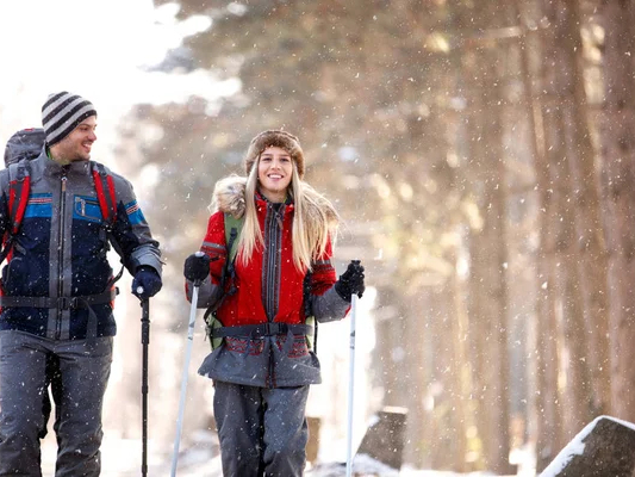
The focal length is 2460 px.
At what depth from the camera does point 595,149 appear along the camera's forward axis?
1170 inches

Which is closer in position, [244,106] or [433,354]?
[244,106]

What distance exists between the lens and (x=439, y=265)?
1884 inches

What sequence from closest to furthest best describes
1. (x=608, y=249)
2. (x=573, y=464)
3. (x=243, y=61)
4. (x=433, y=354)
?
(x=573, y=464), (x=608, y=249), (x=243, y=61), (x=433, y=354)

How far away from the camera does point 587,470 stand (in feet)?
48.7

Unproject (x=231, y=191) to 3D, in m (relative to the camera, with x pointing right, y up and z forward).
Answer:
(-0.47, 0.26, 13.37)

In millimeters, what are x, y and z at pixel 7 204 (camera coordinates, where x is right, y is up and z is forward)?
(-1605, 176, 12762)

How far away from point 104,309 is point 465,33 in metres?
28.0

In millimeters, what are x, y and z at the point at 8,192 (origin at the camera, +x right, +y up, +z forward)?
(-1598, 237, 12754)

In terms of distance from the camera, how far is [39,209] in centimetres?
1275

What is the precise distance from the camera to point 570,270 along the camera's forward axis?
3101 centimetres

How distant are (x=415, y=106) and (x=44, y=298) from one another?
2988 cm

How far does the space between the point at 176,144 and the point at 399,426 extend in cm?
2348

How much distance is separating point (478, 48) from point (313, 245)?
2827 cm

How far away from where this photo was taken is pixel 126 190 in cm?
1328

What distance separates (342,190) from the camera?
45.8 meters

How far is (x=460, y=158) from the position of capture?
44037 mm

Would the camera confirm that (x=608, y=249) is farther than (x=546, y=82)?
No

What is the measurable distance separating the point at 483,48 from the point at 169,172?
730 cm

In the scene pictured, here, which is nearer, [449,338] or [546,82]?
[546,82]

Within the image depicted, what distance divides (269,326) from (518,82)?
3039 cm

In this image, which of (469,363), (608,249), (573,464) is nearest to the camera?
(573,464)

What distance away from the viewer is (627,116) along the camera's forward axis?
84.3ft
